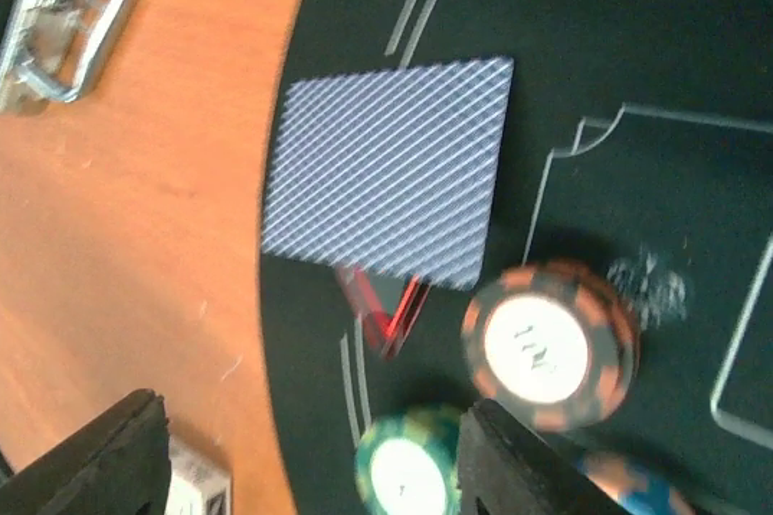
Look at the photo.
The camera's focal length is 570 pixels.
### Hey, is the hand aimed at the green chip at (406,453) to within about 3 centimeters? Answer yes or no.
No.

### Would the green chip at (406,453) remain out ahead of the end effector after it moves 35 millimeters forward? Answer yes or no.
Yes.

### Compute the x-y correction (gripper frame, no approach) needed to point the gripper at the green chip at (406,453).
2.6 centimeters to the right, 6.3 centimeters down.

